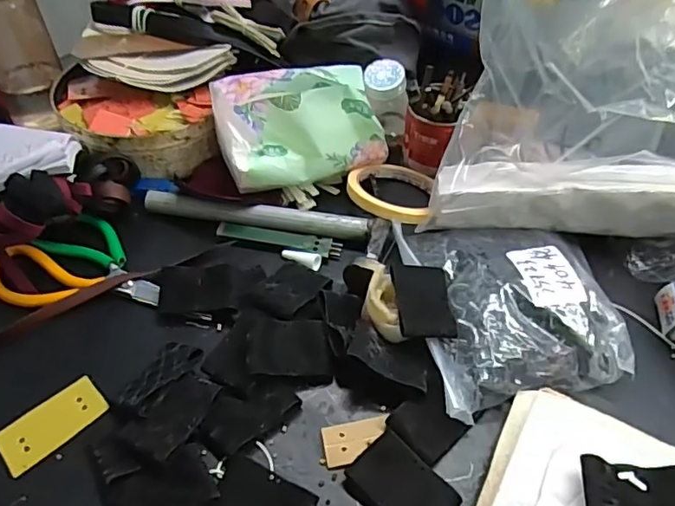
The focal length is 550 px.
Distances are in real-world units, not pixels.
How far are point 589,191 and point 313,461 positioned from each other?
292 millimetres

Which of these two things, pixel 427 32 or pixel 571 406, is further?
pixel 427 32

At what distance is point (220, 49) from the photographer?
54.3 centimetres

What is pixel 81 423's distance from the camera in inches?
14.56

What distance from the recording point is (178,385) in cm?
36.8

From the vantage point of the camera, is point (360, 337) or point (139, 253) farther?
point (139, 253)

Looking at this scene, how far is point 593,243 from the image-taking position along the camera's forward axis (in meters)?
0.484

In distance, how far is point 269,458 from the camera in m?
0.355

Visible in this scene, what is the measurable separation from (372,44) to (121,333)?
345 mm

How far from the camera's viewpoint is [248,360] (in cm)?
37.7

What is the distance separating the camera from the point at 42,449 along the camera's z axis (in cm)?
35.7

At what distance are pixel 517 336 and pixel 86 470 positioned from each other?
298 millimetres

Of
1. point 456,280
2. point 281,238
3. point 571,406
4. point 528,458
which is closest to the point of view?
point 528,458

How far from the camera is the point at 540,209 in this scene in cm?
45.3

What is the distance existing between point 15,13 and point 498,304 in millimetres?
508

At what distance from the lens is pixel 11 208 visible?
394mm

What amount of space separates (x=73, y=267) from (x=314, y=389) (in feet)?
0.785

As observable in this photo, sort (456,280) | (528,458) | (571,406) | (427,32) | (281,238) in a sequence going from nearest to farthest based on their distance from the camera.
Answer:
(528,458) → (571,406) → (456,280) → (281,238) → (427,32)

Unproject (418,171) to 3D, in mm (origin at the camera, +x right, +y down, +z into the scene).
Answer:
(80, -79, 538)

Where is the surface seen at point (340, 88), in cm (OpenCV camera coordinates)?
(0.2, -14.4, 48.2)

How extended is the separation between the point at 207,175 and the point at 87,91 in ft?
0.534

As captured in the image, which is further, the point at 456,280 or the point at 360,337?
the point at 456,280

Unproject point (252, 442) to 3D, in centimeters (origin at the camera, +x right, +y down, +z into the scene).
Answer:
(-5.5, 12.3, 35.7)
